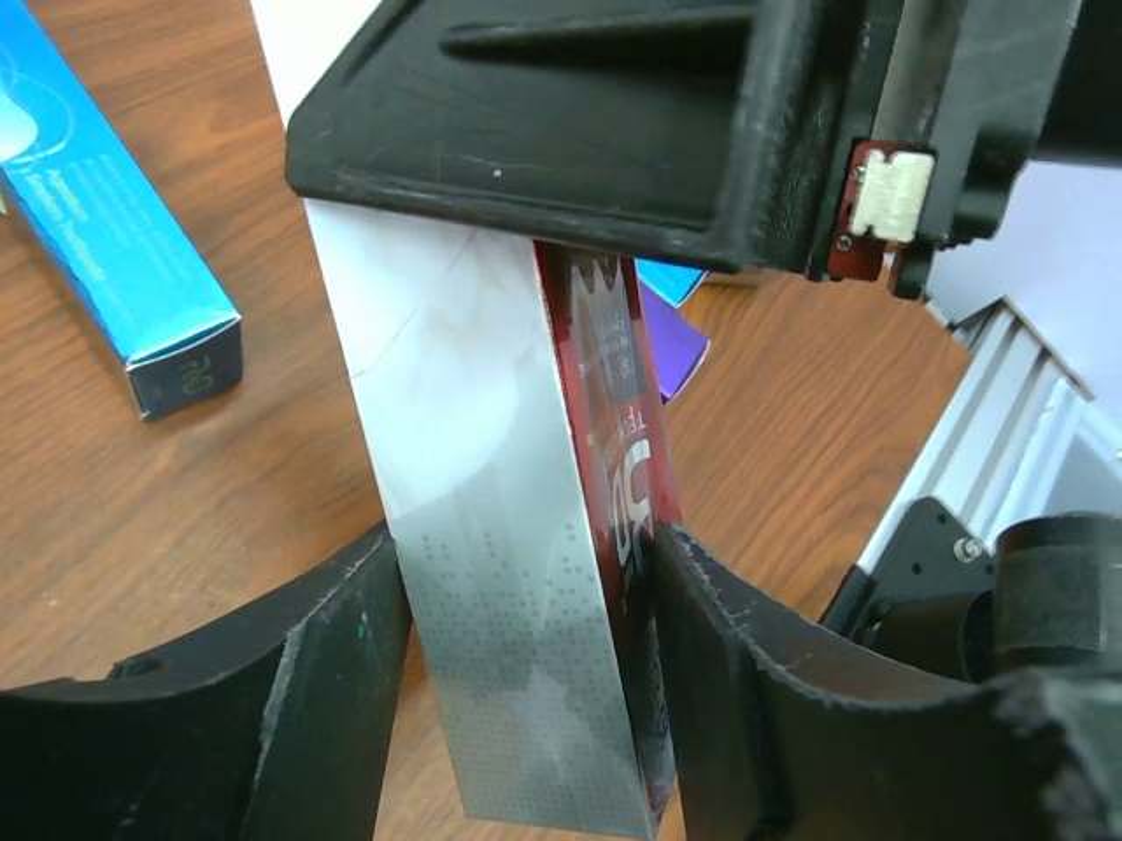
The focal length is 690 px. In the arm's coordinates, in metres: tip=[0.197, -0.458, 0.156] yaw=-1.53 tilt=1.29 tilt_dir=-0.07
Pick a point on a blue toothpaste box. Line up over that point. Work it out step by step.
Blue toothpaste box: at (72, 179)
Going straight down, the gripper lands at: (534, 538)
Gap right in the image ≈ -0.139 m
Gap up in the image ≈ 0.132 m
Image right, in the arm's axes = (cos(yaw), sin(yaw)) = (cos(-1.53), sin(-1.53)) = (0.041, -0.999)
Image up, in the arm's axes = (-sin(yaw), cos(yaw)) = (0.999, 0.041)
Move = gap right × image right + gap up × image up = -0.139 × (0.041, -0.999) + 0.132 × (0.999, 0.041) = (0.126, 0.144) m
Goal = tip + move = (0.197, -0.458) + (0.126, 0.144) = (0.323, -0.314) m
Distance to move = √(0.126² + 0.144²) = 0.191 m
Lined up already (within 0.02 m)? 0.191 ≥ 0.02, so no
